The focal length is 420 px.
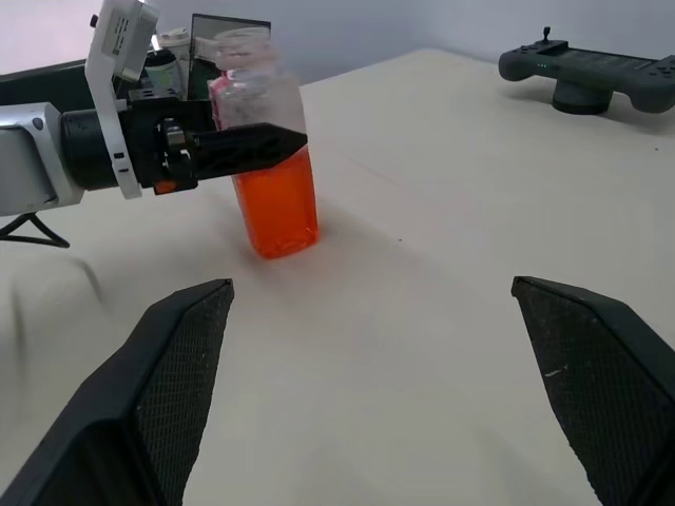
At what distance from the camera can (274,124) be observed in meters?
0.289

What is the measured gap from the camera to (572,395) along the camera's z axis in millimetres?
79

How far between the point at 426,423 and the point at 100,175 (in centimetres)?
24.6

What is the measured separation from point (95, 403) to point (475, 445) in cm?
18.6

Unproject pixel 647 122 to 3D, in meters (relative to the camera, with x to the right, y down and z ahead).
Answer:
(0.359, -0.149, 0.464)

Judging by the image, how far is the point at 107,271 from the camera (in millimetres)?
343

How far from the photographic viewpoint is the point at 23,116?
9.51 inches

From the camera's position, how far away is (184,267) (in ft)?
1.106

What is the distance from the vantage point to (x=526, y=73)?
1.733ft

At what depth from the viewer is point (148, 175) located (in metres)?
0.268

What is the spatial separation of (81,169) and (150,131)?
0.162 ft

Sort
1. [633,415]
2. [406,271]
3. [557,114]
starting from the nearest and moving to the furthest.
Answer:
[633,415], [406,271], [557,114]

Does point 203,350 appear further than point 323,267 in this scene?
No

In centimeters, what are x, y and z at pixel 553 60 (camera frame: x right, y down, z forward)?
(27.3, -23.7, 50.2)

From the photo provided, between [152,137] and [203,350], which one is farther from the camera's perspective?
[152,137]

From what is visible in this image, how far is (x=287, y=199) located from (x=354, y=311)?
10.3 centimetres

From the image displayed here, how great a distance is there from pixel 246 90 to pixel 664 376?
27.0 cm

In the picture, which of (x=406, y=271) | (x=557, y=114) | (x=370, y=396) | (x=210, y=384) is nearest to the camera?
(x=210, y=384)

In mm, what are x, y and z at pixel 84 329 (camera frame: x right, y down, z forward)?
(-173, 54, 292)

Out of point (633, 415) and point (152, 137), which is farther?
point (152, 137)

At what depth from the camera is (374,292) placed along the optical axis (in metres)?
0.292

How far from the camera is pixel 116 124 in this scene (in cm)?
24.8

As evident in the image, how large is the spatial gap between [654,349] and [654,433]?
0.042 feet
